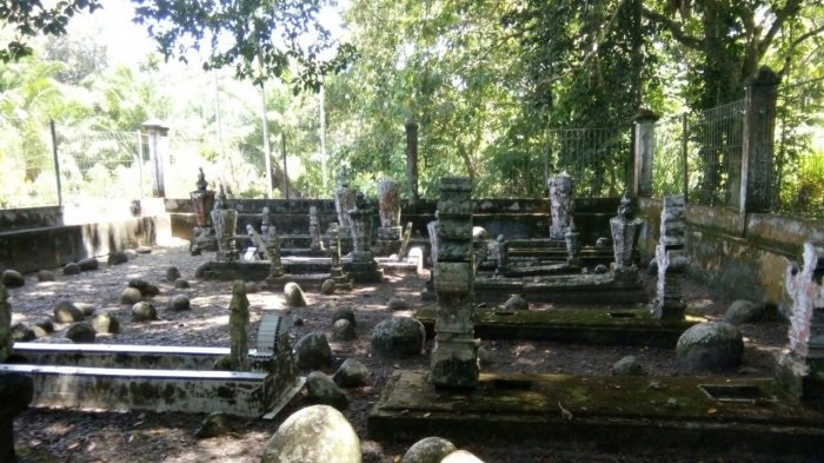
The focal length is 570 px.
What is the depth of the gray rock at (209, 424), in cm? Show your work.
Edge pixels: (195, 431), (227, 431)
Actual size ≈ 22.5 cm
Size in the image = 227 - 195 = 32 px
Distance from the camera = focal length · actual size / size in the image = 570 · 22.5 / 32 = 400.8 cm
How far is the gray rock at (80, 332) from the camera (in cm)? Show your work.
Edge pixels: (65, 332), (95, 332)
Actual size ≈ 32.6 cm
Size in the image = 95 - 65 = 30 px
Distance from the camera = focal length · actual size / size in the image = 570 · 32.6 / 30 = 619.4 cm
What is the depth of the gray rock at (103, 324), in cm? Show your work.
Edge pixels: (90, 322), (119, 323)
Actual size ≈ 33.4 cm
Size in the image = √((119 - 90)² + (323 - 322)²) = 29 px
Distance from the camera = focal length · actual size / size in the image = 570 · 33.4 / 29 = 656.5 cm
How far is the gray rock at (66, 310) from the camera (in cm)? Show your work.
Edge pixels: (53, 315), (84, 315)
Actual size ≈ 38.8 cm
Size in the image = 84 - 53 = 31 px
Distance from the camera = focal length · actual size / size in the image = 570 · 38.8 / 31 = 713.4 cm
